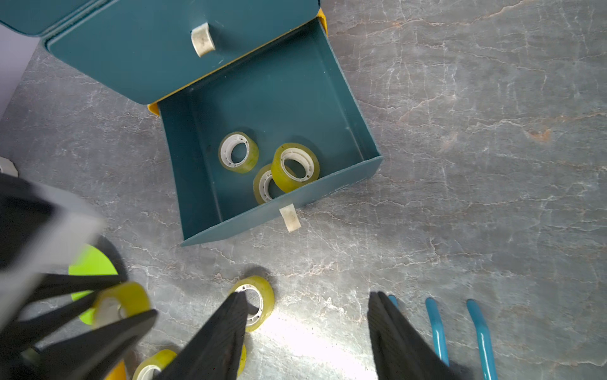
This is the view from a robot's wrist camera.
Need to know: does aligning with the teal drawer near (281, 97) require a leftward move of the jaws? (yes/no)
Yes

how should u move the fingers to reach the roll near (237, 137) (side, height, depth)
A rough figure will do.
Left by 8 centimetres, then up by 2 centimetres, then forward by 18 centimetres

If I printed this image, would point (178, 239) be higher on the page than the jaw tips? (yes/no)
Yes

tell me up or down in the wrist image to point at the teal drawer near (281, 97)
Up

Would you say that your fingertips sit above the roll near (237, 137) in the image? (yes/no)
No

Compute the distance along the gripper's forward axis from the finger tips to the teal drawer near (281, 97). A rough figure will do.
Approx. 21 centimetres

